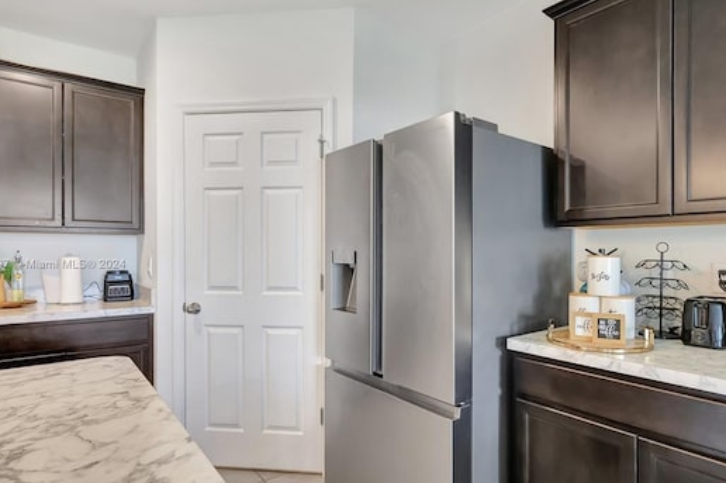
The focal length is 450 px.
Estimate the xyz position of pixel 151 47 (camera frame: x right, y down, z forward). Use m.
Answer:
(-1.34, -1.23, 3.05)

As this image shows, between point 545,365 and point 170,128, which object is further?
point 170,128

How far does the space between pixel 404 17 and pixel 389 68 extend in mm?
297

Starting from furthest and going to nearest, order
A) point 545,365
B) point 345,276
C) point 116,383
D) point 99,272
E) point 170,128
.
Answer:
point 99,272 > point 170,128 > point 345,276 > point 545,365 > point 116,383

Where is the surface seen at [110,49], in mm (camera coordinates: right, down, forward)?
(-1763, -1338, 3386)

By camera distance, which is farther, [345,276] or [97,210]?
[97,210]

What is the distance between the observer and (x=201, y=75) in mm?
2816

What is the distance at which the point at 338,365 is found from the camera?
2299mm

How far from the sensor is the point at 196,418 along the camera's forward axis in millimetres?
2718

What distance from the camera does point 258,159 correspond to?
2.73 meters

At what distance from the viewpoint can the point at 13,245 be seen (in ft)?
10.2

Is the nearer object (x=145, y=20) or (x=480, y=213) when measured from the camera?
(x=480, y=213)

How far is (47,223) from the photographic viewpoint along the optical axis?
297cm

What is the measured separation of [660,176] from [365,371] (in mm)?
1469

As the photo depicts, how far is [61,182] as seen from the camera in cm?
301

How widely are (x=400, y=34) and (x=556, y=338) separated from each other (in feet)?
7.13

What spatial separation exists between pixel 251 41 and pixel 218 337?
1.76m

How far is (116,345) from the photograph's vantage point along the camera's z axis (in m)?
2.77

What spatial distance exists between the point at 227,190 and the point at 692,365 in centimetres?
243

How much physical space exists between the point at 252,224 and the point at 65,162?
1.32 metres

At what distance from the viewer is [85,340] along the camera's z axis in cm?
270

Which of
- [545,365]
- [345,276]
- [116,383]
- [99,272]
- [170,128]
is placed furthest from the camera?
[99,272]

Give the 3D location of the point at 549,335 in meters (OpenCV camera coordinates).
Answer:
(0.76, 0.38, 1.76)
